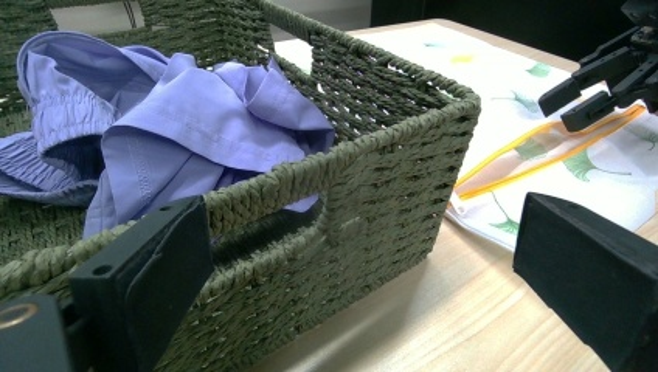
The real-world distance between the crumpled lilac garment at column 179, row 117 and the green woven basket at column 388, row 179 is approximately 5.7 inches.
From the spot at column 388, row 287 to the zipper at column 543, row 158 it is 9.0 inches.
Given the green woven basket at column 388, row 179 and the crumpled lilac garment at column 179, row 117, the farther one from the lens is the crumpled lilac garment.
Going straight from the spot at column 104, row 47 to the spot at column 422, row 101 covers 8.8 inches.
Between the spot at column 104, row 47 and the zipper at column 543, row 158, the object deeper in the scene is the zipper at column 543, row 158.
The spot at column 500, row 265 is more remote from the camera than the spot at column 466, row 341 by 1.6 inches.
